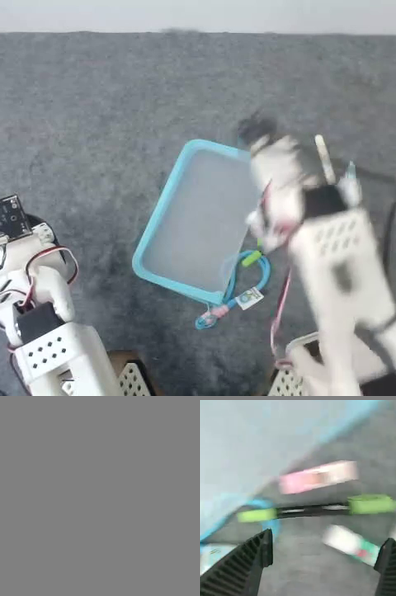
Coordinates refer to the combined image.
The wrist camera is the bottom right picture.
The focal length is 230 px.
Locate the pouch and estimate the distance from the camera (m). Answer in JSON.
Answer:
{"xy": [226, 454], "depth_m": 0.198}

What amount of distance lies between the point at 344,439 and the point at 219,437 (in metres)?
0.11

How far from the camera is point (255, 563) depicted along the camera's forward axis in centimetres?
10.4

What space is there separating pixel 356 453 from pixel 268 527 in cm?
10.4

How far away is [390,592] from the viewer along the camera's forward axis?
8.7 centimetres

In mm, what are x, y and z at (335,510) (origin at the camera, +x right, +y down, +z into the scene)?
(34, 11, 207)

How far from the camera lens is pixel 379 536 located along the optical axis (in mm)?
225

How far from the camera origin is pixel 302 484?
19.5 centimetres

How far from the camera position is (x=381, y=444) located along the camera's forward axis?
8.33 inches

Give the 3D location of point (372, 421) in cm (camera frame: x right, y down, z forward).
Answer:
(6.5, -6.7, 20.8)

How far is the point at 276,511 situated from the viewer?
0.20 m

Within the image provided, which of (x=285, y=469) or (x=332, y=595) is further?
(x=332, y=595)

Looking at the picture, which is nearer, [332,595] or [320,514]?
[320,514]

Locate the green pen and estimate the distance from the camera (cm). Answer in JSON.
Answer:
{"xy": [313, 510], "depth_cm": 20.3}

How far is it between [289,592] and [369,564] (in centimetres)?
8.0

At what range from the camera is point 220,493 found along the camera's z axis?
0.664 ft

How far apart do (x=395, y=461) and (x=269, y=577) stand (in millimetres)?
159

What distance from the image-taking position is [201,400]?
190 millimetres
